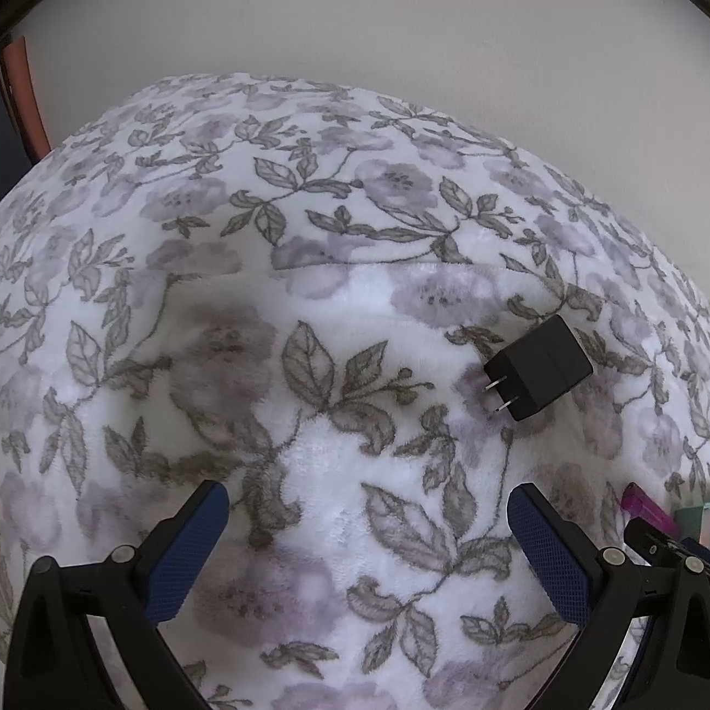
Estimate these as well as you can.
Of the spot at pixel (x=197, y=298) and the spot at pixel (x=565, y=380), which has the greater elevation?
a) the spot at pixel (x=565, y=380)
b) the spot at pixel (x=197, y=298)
a
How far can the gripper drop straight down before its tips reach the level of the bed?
2.3 cm
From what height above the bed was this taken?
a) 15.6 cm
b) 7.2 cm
a
